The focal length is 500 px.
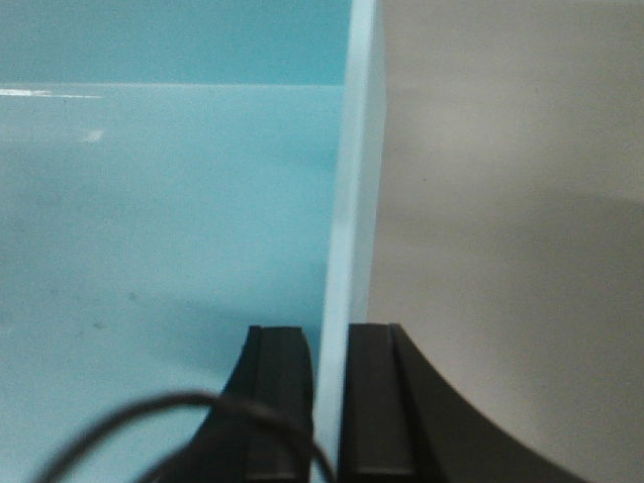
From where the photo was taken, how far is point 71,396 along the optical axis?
0.210m

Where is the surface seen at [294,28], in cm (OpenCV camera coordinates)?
(-1.0, -8.1, 18.9)

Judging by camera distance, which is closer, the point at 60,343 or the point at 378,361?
the point at 378,361

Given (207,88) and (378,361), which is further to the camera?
(207,88)

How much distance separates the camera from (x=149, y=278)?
19.9 cm

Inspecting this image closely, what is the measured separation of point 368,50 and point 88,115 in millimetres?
158

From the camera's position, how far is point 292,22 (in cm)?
18.8

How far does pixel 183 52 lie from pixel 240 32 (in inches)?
1.08

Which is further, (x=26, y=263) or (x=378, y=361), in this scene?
(x=26, y=263)

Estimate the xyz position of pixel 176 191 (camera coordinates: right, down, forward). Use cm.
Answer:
(-5.9, -2.0, 20.4)

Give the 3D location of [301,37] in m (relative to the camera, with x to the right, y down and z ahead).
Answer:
(-0.008, -0.078, 0.190)

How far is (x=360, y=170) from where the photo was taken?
0.108 m

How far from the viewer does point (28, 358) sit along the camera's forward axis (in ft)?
0.682

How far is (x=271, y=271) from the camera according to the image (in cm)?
20.7

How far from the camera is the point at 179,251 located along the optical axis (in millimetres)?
200

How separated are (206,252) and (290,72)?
82 millimetres

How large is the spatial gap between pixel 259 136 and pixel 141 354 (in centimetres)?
10.1

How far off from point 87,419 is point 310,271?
114mm

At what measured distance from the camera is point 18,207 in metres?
0.225

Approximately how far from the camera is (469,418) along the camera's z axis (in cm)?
8.0

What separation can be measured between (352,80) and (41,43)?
6.64 inches
